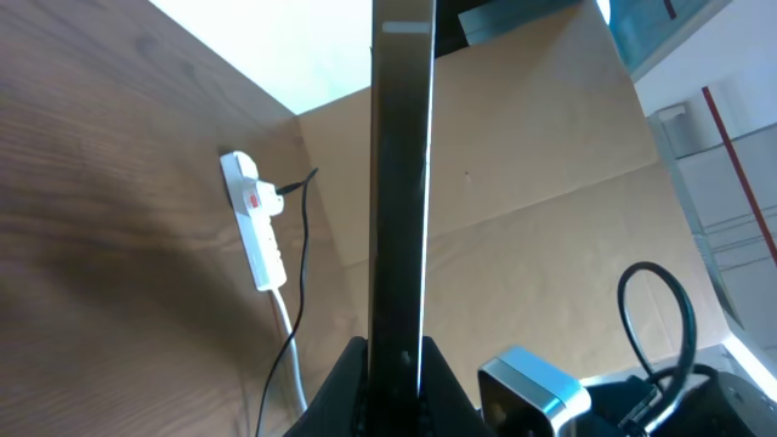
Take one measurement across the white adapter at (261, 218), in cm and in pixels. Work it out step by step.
Physical size: about 20.4 cm
Edges: (243, 152), (281, 286)
Size in the image = sqrt((281 - 243)^2 + (286 - 152)^2) = 139 px
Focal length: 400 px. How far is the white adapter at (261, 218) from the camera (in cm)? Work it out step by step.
Depth = focal length * physical size / size in the image = 400 * 20.4 / 139 = 58.7 cm
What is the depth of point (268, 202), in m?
0.56
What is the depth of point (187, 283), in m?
0.42
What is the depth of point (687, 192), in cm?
259.0
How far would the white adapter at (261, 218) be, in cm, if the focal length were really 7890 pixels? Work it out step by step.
Depth = focal length * physical size / size in the image = 7890 * 20.4 / 139 = 1158.0 cm
